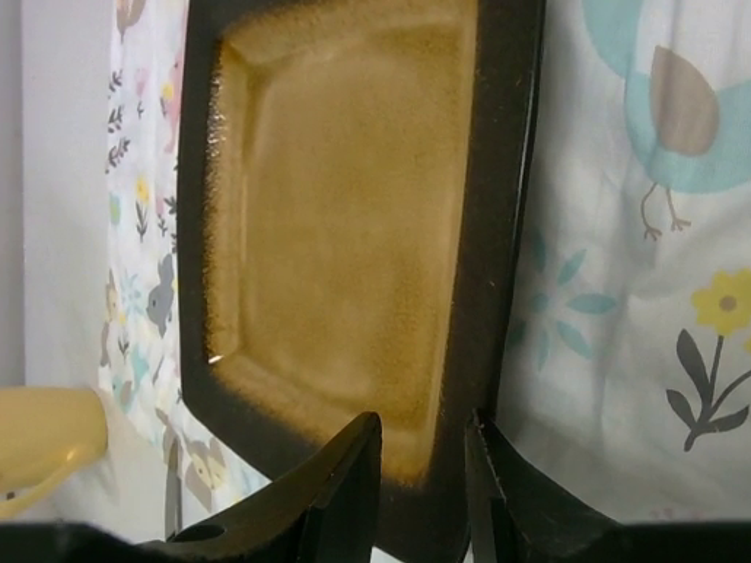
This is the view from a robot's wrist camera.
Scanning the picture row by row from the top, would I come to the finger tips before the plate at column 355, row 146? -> No.
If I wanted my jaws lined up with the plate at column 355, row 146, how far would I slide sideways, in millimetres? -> 25 millimetres to the left.
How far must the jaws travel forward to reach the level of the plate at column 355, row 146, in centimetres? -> About 10.4 centimetres.
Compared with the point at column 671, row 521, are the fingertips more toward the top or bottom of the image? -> Top.
